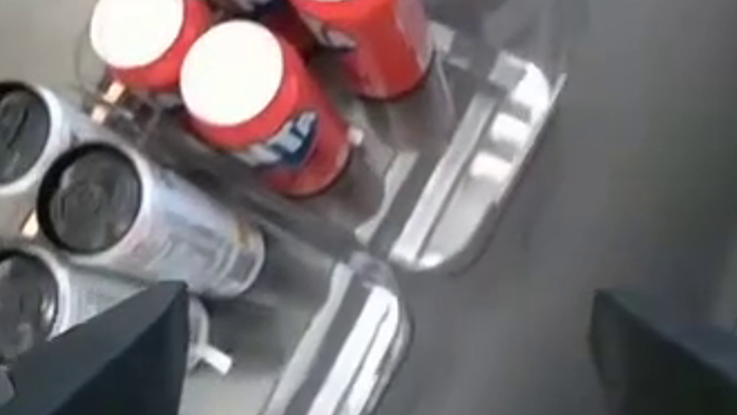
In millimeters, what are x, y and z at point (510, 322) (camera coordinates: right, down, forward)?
(82, 67, 426)

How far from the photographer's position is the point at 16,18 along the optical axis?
1635 mm

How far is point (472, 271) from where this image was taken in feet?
1.44

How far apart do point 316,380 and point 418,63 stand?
203 mm

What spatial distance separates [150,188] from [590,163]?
10.16 inches

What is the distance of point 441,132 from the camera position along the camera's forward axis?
461 millimetres

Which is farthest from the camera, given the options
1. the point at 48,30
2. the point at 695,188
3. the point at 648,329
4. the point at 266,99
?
the point at 48,30

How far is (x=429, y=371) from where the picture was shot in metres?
0.43

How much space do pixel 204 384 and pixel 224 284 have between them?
0.08 m

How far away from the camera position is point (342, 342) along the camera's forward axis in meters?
0.44

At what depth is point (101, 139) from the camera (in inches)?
12.81

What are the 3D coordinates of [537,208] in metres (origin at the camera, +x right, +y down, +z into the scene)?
(0.100, 0.001, 0.438)

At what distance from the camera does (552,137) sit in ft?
1.46

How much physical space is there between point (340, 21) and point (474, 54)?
0.13m

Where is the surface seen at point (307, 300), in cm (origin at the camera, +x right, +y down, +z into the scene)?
(-3.9, 5.8, 45.5)

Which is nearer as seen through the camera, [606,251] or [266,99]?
[266,99]

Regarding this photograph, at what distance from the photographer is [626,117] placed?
1.440ft

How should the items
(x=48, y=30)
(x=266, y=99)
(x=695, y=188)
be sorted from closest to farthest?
(x=266, y=99) → (x=695, y=188) → (x=48, y=30)

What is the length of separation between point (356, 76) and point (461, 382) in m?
0.19

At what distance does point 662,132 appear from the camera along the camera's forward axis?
43.3cm

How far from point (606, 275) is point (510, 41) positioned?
6.24 inches

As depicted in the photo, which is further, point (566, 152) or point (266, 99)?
point (566, 152)

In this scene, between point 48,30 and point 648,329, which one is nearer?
point 648,329
